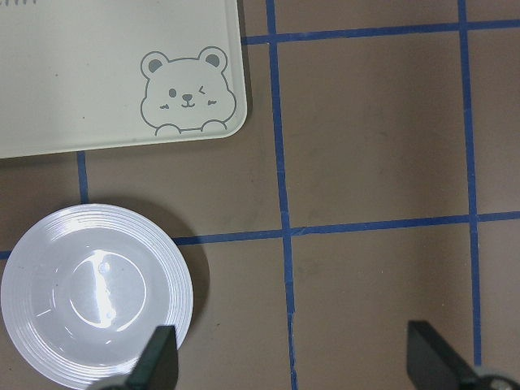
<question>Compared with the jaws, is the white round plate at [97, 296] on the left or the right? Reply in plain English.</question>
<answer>Left, I think.</answer>
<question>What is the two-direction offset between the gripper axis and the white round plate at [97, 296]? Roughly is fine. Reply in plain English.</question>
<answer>The gripper should go 217 millimeters to the left and 101 millimeters down.</answer>
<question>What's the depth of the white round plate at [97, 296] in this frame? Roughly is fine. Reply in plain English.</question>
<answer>Looks like 468 millimeters.</answer>
